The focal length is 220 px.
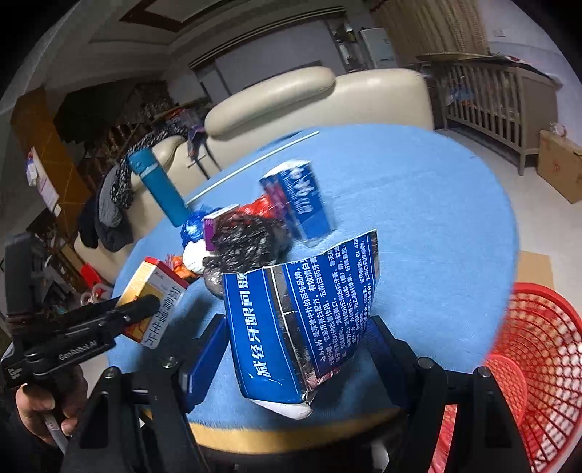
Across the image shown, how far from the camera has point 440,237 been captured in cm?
19.6

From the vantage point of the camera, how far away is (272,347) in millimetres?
92

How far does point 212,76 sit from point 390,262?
16.614ft

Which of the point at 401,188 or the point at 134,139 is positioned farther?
the point at 134,139

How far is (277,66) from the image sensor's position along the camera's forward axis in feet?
10.416

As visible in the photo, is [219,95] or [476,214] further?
[219,95]

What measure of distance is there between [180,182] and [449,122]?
2.697m

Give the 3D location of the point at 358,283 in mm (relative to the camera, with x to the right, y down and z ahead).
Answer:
(30, 13, 103)

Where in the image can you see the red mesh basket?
(527, 364)

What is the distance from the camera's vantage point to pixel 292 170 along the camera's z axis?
8.68 inches

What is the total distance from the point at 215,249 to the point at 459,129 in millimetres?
2764

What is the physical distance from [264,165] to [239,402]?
0.584 m

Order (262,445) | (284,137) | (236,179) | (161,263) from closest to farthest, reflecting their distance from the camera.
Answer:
1. (262,445)
2. (161,263)
3. (236,179)
4. (284,137)

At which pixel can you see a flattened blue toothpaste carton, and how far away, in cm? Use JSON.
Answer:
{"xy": [302, 320], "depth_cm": 9.3}

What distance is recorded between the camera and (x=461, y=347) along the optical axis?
0.119 m

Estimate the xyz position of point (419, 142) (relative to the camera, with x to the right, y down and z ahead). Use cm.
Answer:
(26.6, -24.1, 37.5)

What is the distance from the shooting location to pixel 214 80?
3.309 meters

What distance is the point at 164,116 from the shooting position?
2.585m

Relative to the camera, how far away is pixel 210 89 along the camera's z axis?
3.431 metres
